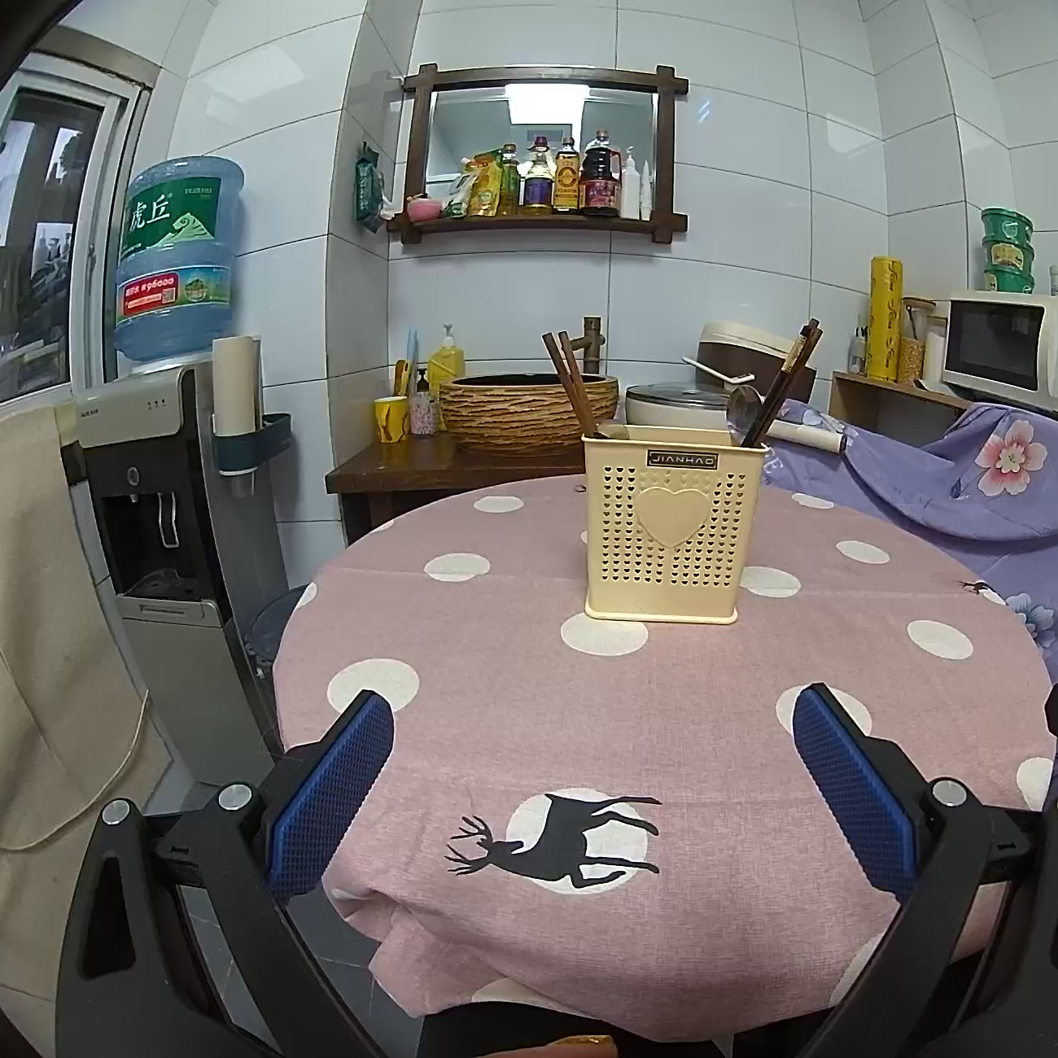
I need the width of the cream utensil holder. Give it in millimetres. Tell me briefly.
The cream utensil holder: about 131 mm.
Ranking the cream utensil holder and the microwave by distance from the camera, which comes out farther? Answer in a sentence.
I'd go with the microwave.
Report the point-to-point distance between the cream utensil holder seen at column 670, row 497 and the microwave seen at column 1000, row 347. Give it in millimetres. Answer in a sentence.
They're about 1024 mm apart.
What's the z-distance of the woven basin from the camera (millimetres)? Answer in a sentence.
Its depth is about 900 mm.
